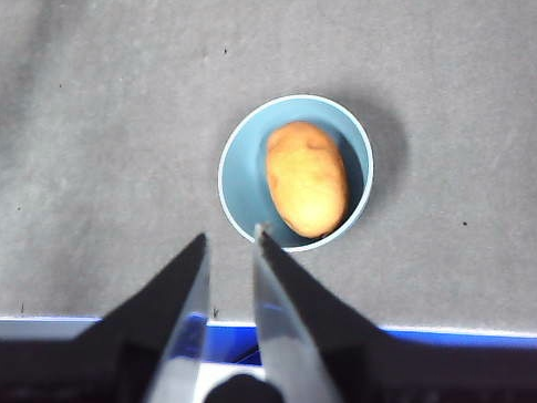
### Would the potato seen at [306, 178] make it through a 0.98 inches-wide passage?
No.

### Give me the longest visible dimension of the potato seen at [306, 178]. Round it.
4 inches.

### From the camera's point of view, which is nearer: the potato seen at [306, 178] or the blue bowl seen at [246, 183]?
The potato.

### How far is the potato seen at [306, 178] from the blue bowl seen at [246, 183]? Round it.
3 inches.

